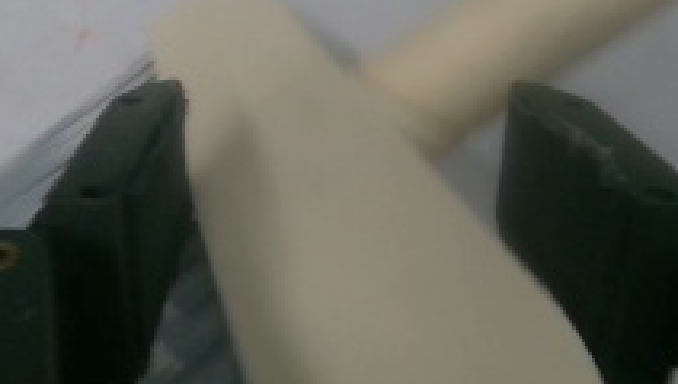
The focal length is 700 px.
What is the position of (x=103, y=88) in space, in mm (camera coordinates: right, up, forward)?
(-65, 29, 187)

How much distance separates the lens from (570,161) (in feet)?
0.28

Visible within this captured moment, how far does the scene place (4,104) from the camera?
189 millimetres

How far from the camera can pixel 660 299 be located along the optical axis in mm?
78

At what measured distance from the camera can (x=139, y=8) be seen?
19.3 centimetres

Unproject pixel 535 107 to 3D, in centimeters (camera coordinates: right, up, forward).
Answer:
(2.6, 1.2, 9.4)

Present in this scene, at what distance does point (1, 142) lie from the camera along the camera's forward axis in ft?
0.61

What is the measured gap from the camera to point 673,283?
77mm

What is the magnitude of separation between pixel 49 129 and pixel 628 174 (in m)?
0.15

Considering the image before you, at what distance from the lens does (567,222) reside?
0.09m

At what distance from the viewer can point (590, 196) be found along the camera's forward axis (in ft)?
0.27

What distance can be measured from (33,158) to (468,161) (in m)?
0.12

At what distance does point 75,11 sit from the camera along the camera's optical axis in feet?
0.64

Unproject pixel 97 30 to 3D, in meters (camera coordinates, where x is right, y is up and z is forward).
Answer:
(-0.070, 0.047, 0.193)
